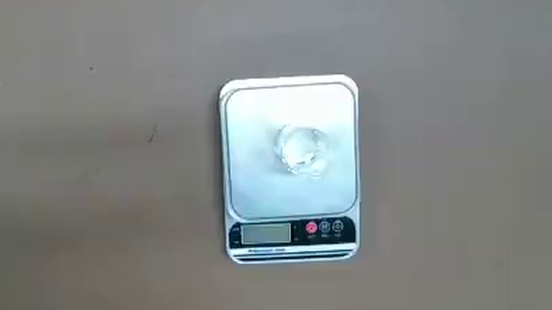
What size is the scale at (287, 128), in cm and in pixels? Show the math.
True size ≈ 20.3 cm
Edge pixels: (287, 77), (294, 262)
Size in the image = sqrt((294 - 287)^2 + (262 - 77)^2) = 185 px
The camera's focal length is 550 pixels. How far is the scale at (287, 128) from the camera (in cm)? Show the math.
Distance = focal length * true size / size in the image = 550 * 20.3 / 185 = 60.4 cm
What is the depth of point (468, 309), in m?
0.621
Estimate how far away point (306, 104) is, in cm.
56.3
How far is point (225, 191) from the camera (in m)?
0.582
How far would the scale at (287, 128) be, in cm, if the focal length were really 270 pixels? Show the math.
Distance = focal length * true size / size in the image = 270 * 20.3 / 185 = 29.6 cm
